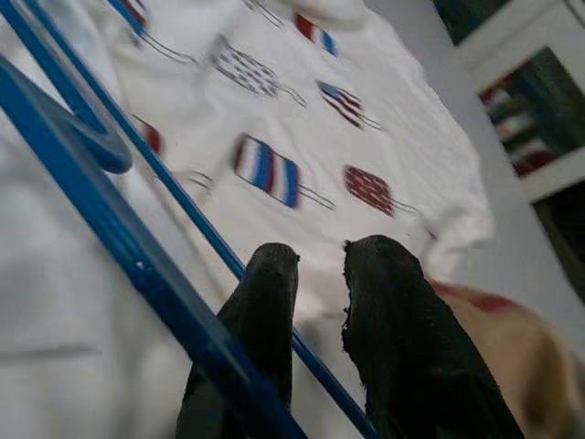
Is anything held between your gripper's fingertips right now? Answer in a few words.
No, the fingertips are apart.
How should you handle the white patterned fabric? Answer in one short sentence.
Pinch it gently and lift slowly so it doesn't snag or tear.
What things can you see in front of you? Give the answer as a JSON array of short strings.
["blue hanger", "white fabric with printed popsicle-like shapes", "black gripper fingers", "tan and red item", "white frame with dark panes"]
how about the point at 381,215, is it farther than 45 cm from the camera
No
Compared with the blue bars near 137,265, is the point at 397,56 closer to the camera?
No
